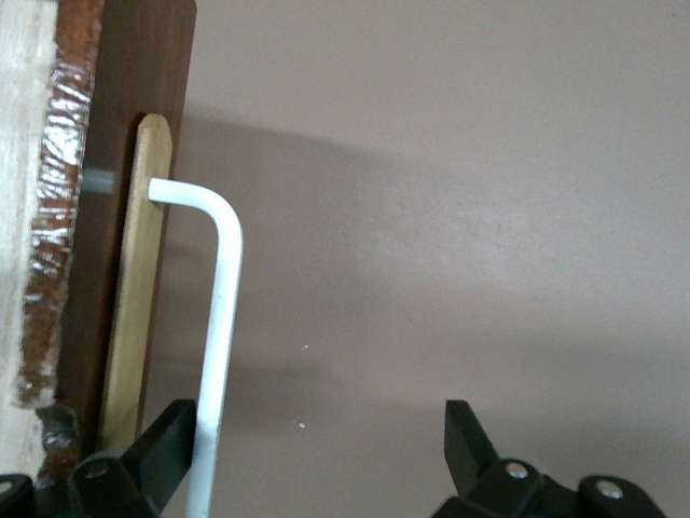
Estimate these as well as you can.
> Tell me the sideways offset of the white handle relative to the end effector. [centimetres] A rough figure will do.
5 cm to the left
